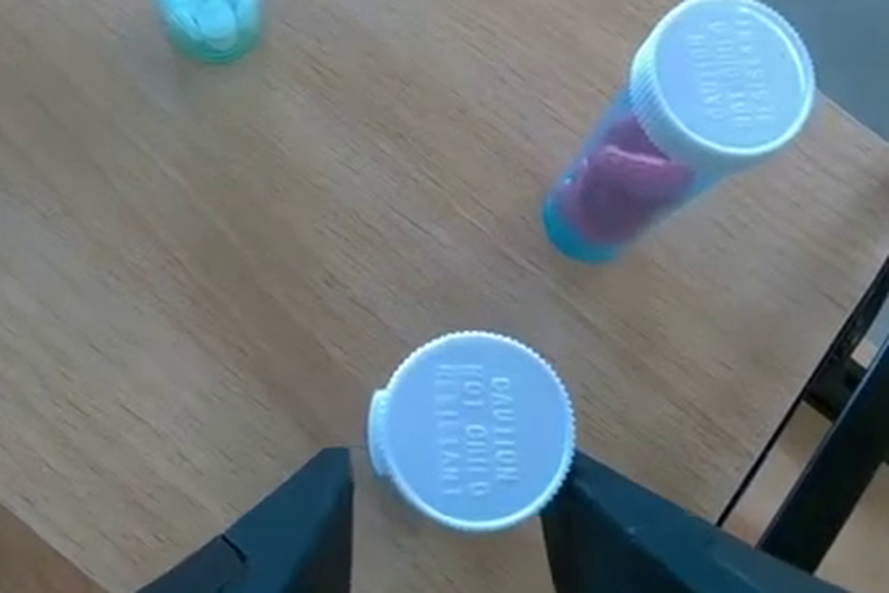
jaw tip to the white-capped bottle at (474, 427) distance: 2.4cm
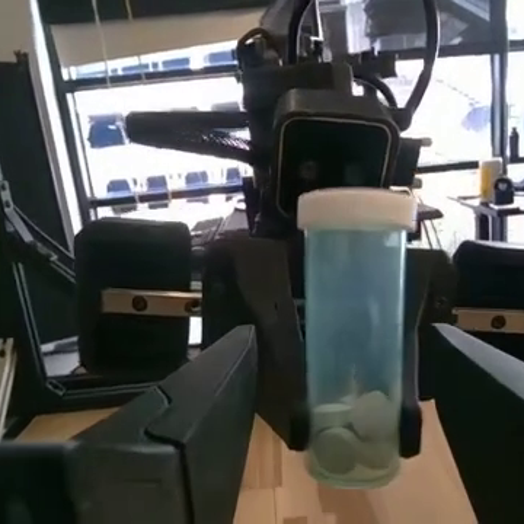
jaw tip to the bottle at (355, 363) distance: 0.8cm
